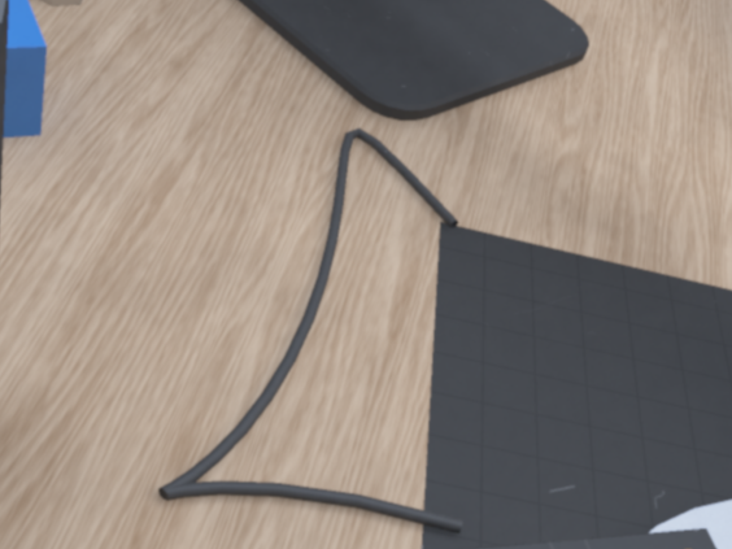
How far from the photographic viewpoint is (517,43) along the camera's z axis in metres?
0.675

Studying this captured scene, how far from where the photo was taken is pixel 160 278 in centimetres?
49.4

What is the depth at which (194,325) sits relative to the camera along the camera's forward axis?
0.480 meters

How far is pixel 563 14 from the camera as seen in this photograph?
2.336 feet

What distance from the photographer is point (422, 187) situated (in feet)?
1.867

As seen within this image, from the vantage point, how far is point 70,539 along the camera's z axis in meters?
0.399

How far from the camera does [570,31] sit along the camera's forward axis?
2.293 ft
